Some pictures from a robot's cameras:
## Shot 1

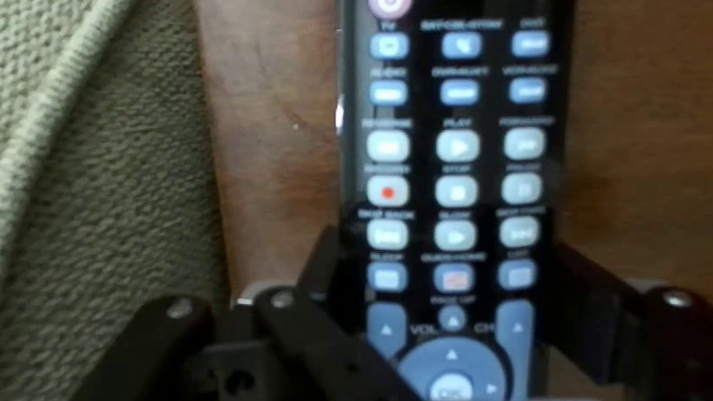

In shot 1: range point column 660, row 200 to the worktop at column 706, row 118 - 2.5 cm
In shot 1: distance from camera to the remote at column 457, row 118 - 13.3 cm
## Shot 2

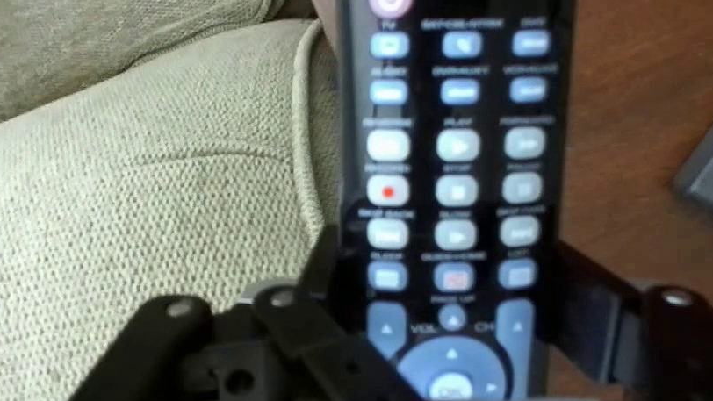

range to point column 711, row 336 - 11.3 cm
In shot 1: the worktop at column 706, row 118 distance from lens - 18.1 cm
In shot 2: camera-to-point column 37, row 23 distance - 48.2 cm
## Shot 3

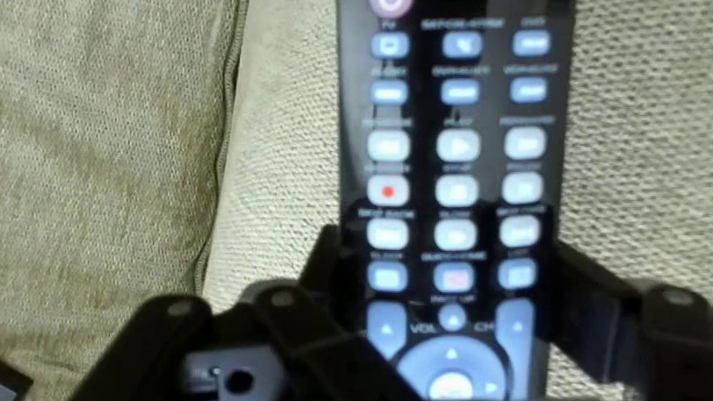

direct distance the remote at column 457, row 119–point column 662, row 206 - 11.6 cm
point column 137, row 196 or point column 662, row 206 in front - point column 662, row 206
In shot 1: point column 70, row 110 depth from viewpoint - 15.7 cm
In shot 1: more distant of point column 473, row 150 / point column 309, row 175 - point column 309, row 175
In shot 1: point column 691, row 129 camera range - 18.2 cm
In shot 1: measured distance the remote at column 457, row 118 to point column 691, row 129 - 8.6 cm
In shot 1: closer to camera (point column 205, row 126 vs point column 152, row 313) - point column 152, row 313
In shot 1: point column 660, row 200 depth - 18.8 cm
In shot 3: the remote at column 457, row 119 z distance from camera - 13.7 cm
